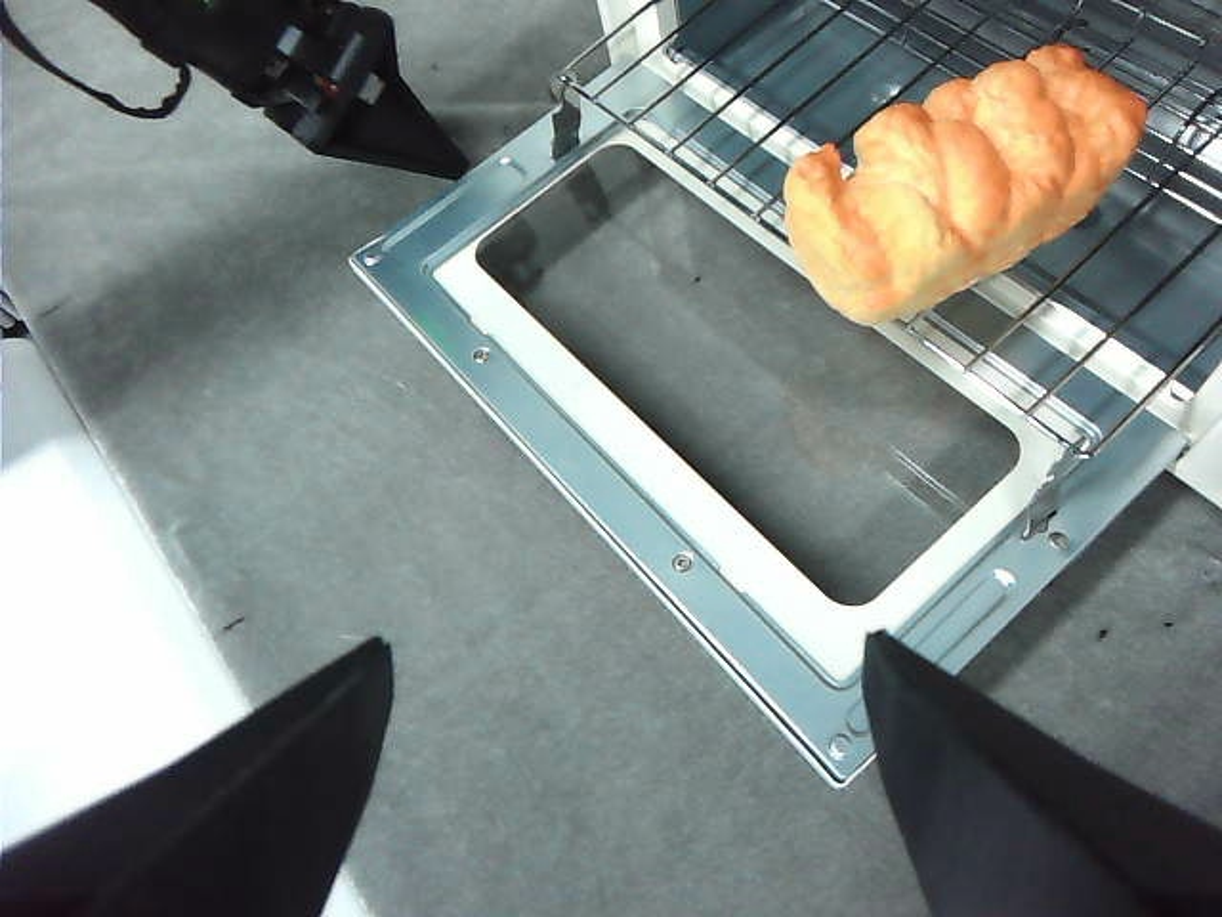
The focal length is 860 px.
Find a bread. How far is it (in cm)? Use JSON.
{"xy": [974, 176], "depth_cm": 24.7}
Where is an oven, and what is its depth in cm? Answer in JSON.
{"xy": [816, 482], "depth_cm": 34.6}
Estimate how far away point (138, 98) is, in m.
0.52
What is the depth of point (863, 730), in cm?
26.4
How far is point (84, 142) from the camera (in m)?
0.51
